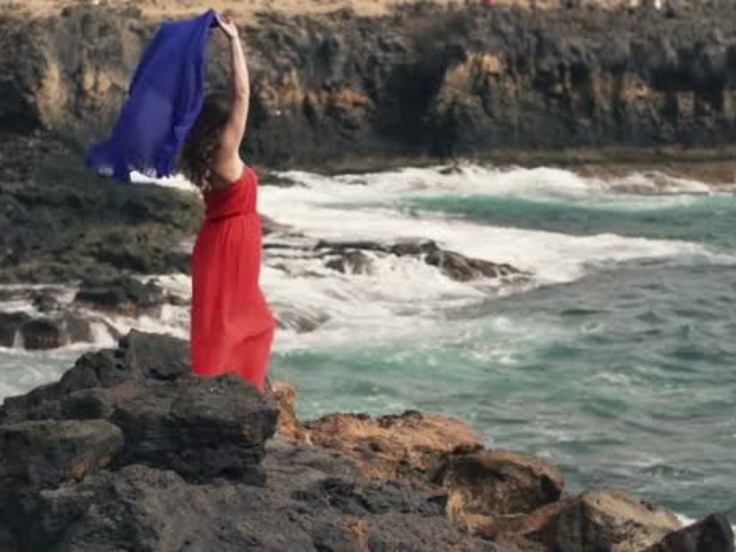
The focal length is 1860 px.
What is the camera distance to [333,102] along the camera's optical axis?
36.5 meters

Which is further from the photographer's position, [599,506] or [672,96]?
[672,96]

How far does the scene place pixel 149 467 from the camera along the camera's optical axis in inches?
228

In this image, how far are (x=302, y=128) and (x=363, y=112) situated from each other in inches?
62.5

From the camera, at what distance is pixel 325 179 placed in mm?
33149

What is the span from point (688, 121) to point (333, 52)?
7586mm

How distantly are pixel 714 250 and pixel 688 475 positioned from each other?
46.2ft

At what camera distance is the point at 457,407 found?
1500 cm

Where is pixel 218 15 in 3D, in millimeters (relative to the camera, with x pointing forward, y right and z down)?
(6825, -548, -957)

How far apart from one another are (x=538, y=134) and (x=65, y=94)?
10.3 meters

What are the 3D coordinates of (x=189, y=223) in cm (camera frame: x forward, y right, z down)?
(2431, -233, -69)

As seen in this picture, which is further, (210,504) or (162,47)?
(162,47)

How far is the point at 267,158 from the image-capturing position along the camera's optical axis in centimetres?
3485

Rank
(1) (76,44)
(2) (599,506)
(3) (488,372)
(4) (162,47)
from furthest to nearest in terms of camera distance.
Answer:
(1) (76,44) → (3) (488,372) → (2) (599,506) → (4) (162,47)

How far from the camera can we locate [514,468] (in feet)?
31.4

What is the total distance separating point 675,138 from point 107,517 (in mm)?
33938

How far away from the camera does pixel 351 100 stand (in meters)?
36.7

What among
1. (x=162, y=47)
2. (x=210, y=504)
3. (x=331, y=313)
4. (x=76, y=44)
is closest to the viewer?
(x=210, y=504)

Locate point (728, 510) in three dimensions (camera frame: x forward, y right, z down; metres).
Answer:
(11.74, 2.27, 1.48)

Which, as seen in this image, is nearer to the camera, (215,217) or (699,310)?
(215,217)

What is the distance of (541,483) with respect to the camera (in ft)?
31.7

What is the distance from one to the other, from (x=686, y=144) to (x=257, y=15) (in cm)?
928

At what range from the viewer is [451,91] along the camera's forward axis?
3706 cm
